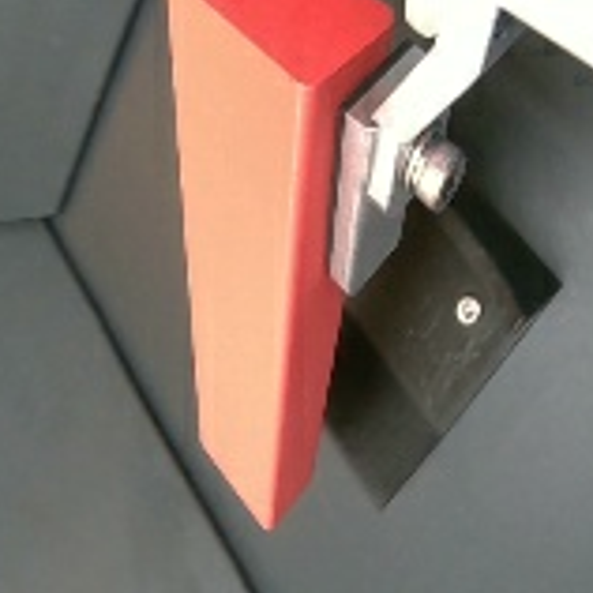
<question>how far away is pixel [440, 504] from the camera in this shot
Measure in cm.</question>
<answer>30 centimetres</answer>
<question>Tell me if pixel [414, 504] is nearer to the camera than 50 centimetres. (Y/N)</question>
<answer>Y</answer>
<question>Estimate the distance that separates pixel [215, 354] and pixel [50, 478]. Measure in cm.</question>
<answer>25 centimetres</answer>
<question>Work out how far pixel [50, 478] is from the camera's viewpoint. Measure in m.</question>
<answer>0.38 metres</answer>
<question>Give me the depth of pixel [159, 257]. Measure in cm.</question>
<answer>39 centimetres</answer>
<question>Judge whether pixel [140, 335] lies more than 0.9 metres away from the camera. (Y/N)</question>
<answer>N</answer>
